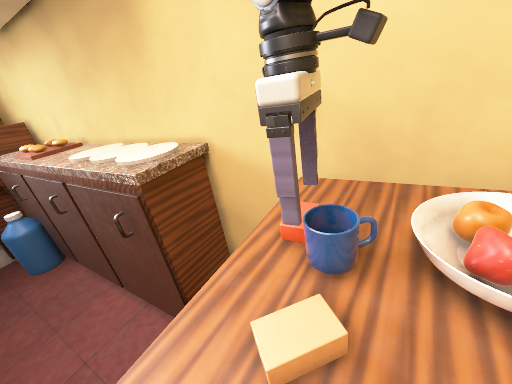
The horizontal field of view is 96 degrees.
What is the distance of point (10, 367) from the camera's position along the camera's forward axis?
1.19m

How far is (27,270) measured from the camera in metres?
1.83

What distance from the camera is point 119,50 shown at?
1.06 m

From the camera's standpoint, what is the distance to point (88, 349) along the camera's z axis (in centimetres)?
121.0

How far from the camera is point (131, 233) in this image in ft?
3.16

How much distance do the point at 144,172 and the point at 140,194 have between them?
0.326 ft

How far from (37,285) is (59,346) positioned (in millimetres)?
767

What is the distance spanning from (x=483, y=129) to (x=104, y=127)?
5.658 ft

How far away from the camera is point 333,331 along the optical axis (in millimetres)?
265

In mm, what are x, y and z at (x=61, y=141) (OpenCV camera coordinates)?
(-1275, -331, 1524)

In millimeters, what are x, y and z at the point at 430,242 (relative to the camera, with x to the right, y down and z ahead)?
(291, 84, 388)

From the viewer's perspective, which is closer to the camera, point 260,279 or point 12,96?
point 260,279

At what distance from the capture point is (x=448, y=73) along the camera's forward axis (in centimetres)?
54.9

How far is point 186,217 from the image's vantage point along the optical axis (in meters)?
1.02

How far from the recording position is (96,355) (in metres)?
1.17

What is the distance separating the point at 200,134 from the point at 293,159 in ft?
2.84

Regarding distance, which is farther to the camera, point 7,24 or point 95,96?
point 7,24

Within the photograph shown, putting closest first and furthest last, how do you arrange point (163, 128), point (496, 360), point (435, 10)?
point (496, 360)
point (435, 10)
point (163, 128)

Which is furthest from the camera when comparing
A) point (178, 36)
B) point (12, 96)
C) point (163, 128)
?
point (12, 96)

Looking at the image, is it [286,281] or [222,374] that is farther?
[286,281]

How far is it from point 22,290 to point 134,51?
1928 millimetres

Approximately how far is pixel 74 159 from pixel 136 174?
1.931ft

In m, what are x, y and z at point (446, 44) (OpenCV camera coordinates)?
(0.434, -0.336, 0.530)
